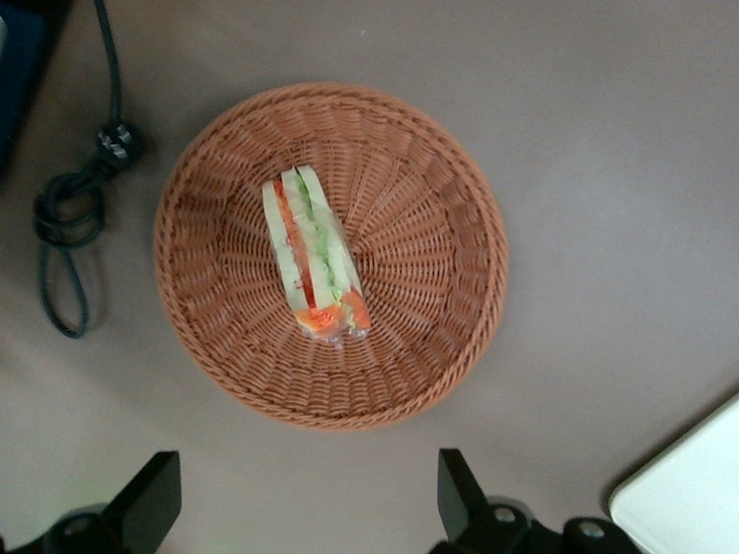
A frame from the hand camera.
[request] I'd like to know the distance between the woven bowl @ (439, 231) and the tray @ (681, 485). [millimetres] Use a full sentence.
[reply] The woven bowl @ (439, 231) and the tray @ (681, 485) are 358 mm apart.
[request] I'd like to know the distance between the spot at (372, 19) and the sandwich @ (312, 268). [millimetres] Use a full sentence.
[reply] The spot at (372, 19) and the sandwich @ (312, 268) are 214 mm apart.
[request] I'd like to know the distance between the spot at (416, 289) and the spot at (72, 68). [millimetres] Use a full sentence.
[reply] The spot at (416, 289) and the spot at (72, 68) are 357 mm apart.
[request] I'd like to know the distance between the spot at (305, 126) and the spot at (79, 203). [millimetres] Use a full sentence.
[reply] The spot at (305, 126) and the spot at (79, 203) are 222 mm apart.
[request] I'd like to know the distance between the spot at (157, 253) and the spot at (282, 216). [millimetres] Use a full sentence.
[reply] The spot at (157, 253) and the spot at (282, 216) are 111 mm apart.
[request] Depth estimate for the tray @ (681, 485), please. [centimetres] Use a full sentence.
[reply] Relative to the camera, the tray @ (681, 485) sits at a depth of 44.8 cm.
